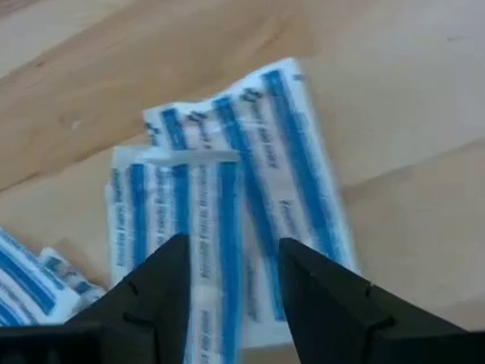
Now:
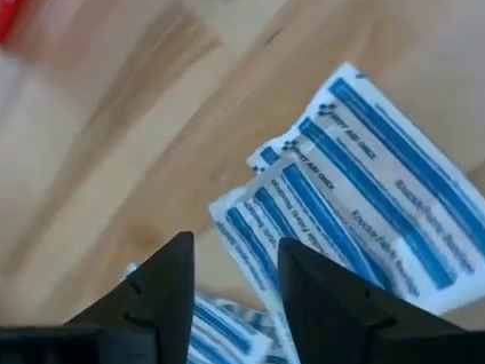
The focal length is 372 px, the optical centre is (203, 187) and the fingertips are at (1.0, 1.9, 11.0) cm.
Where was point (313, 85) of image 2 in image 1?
[206, 61]
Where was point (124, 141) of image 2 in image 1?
out of view
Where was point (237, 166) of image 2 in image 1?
[96, 116]
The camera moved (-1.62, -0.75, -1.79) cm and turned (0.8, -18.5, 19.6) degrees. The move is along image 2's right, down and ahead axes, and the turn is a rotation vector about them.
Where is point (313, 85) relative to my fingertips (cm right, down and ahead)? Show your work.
Same point in image 1: (206, 61)
Lens distortion: small
With the camera's turn undone = (206, 61) rotated by (-0.8, 18.5, -19.6) degrees = (284, 48)
Parallax in y = 48 - 85 = -37 px
Pixels from centre = 48 - 187 = -139 px
Depth = (focal length * move down - pixels from centre * move ahead) / parallax = (372 * (-0.75) - (-139) * (-1.79)) / (-37) = (-279 - 248.81) / (-37) = -527.81 / (-37) = 14.3 cm
Right of the camera = (x - centre x) * depth / focal length = (313 - 203) * 14.3 / 372 = 4.2 cm
Down from the camera = (y - centre y) * depth / focal length = (85 - 187) * 14.3 / 372 = -3.9 cm
From the fingertips = (right, down, depth) - fingertips = (4.2, -3.9, 14.3) - (1.0, 1.9, 11.0) = (3.2, -5.8, 3.3) cm
Between the fingers? no
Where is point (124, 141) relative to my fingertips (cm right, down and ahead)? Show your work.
Same point in image 1: out of view, so can't triangulate
Estimated depth ≈ 19.0 cm
Right of the camera = (x - centre x) * depth / focal length = (124 - 203) * 19.0 / 372 = -4.0 cm
Down from the camera = (y - centre y) * depth / focal length = (141 - 187) * 19.0 / 372 = -2.3 cm
From the fingertips = (right, down, depth) - fingertips = (-4.0, -2.3, 19.0) - (1.0, 1.9, 11.0) = (-5.0, -4.2, 8.0) cm
Between the fingers? no
